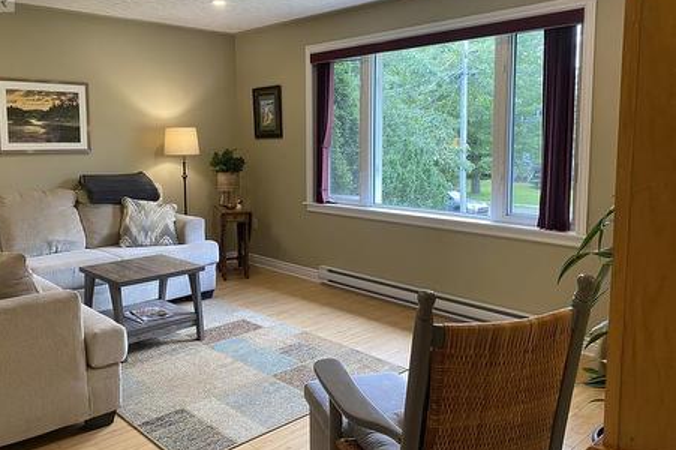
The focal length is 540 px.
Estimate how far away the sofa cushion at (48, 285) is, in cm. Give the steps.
Edges: (32, 274), (62, 290)
Physical size ≈ 19.4 cm
Apparent size = √((62 - 32)² + (290 - 274)²) = 34 px
Depth = focal length · physical size / apparent size = 540 · 19.4 / 34 = 308.1 cm
